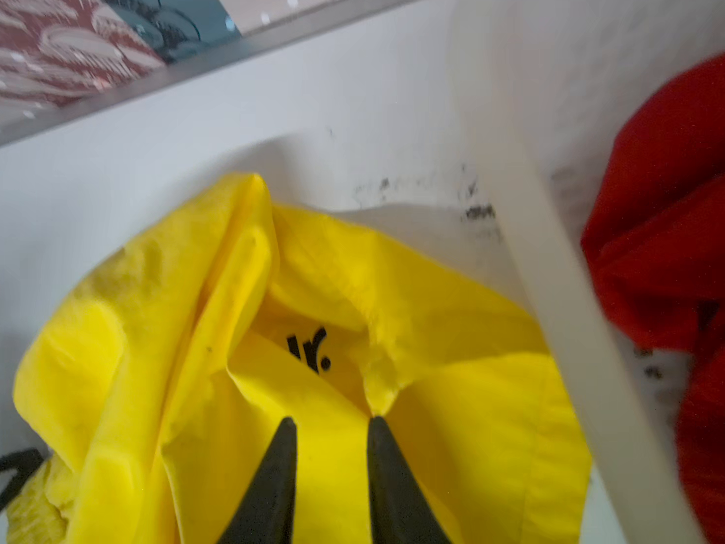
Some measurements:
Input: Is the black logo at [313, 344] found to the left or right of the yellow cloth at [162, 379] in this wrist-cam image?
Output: Right.
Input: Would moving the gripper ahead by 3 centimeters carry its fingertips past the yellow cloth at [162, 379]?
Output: Nope.
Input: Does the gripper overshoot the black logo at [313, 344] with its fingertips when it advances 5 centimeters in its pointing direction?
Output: Nope.
